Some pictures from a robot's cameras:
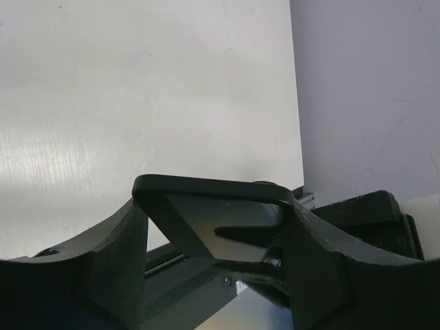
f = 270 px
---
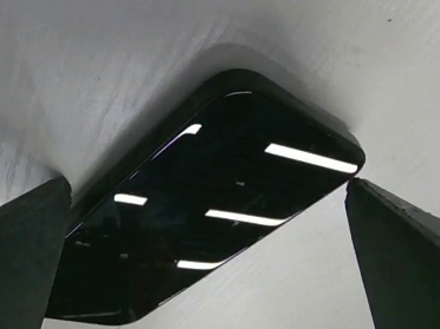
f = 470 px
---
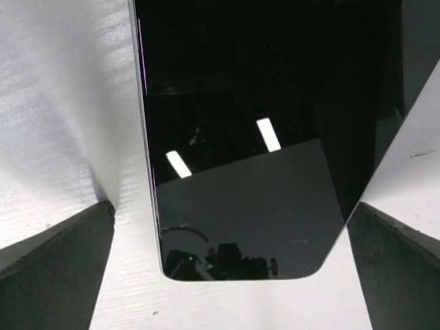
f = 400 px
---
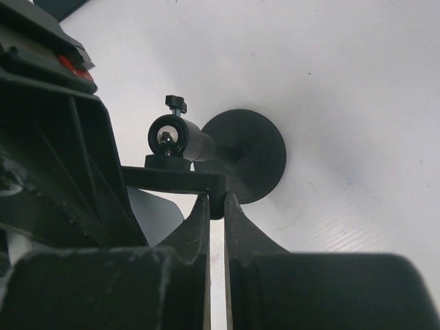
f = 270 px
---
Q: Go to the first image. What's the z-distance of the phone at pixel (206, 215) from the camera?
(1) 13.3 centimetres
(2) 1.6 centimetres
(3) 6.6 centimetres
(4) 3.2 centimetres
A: 1
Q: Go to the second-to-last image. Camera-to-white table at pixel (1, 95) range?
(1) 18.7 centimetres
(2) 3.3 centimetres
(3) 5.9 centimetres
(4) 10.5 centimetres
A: 4
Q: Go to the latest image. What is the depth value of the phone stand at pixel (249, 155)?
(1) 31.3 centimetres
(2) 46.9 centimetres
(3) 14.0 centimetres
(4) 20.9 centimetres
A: 1
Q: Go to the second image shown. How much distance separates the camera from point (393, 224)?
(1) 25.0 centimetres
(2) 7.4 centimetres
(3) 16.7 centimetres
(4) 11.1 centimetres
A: 4
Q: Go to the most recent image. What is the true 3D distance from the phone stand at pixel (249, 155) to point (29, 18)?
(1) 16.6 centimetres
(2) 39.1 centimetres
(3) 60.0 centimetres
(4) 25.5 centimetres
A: 4
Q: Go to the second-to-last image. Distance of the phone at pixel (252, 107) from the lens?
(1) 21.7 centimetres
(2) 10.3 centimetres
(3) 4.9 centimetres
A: 2
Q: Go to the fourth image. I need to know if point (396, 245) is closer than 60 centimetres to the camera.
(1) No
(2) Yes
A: 2
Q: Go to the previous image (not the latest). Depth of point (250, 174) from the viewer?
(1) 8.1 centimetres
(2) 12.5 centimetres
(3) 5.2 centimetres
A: 2
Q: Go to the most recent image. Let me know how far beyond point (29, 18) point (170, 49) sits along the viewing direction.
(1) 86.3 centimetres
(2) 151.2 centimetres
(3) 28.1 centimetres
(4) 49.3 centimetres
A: 3
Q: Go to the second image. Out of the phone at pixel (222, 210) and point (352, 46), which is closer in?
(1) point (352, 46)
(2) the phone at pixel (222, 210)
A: 1
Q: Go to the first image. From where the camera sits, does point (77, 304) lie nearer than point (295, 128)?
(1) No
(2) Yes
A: 2
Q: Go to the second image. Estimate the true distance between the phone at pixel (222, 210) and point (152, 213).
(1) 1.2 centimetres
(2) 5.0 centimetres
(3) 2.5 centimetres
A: 3
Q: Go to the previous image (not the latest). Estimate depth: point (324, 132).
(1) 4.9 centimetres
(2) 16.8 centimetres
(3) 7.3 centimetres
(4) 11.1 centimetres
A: 4
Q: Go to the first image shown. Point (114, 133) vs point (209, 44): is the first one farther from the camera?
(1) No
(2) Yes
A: 1
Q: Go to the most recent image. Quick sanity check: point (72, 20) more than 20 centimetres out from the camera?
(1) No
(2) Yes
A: 2
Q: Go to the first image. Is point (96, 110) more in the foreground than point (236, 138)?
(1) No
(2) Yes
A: 2
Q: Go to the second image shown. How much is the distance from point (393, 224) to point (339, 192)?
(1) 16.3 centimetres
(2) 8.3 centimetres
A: 2
